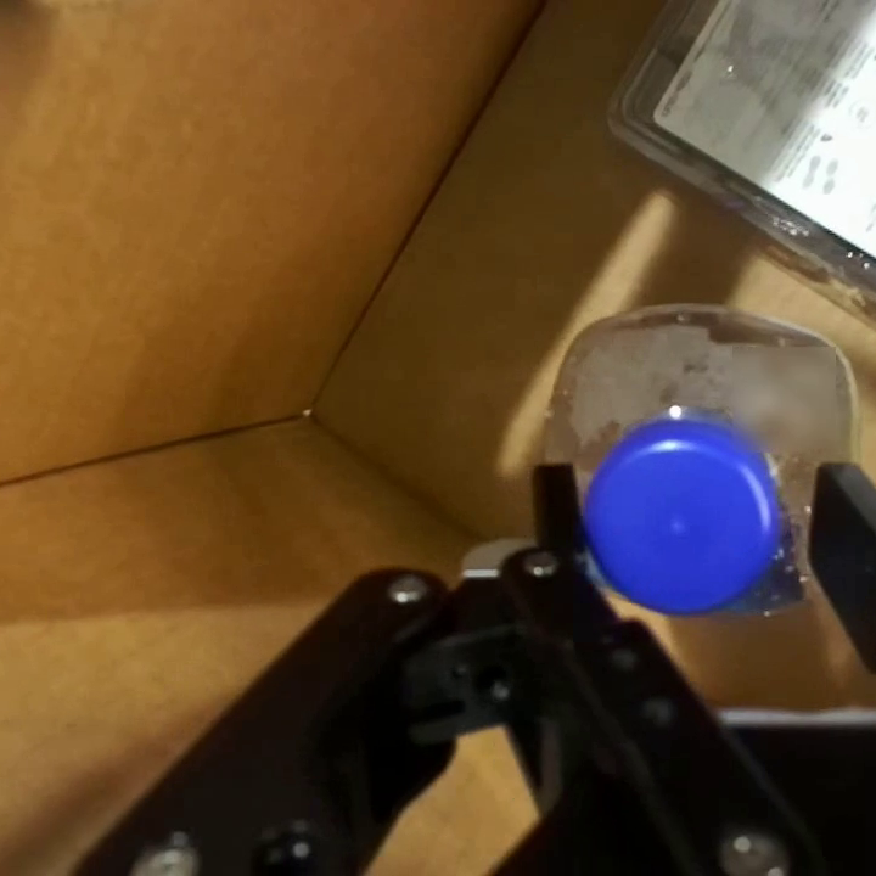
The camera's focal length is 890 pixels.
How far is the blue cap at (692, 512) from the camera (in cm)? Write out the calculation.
Actual size ~ 3.1 cm
Endpoints: (587, 532), (776, 498)
Size in the image = sqrt((776 - 587)**2 + (532 - 498)**2) = 192 px
Depth = focal length * actual size / size in the image = 890 * 3.1 / 192 = 14.4 cm
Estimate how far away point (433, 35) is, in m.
0.252
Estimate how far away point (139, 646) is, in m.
0.173
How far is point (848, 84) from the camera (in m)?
0.266
